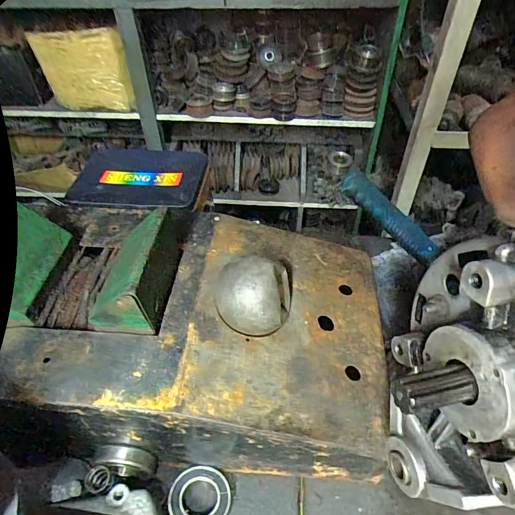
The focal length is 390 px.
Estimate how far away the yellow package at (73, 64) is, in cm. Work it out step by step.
Endpoints: (25, 33), (135, 109)
Actual size ~ 34.5 cm
Size in the image = sqrt((135 - 25)**2 + (109 - 33)**2) = 134 px
Depth = focal length * actual size / size in the image = 390 * 34.5 / 134 = 100.4 cm
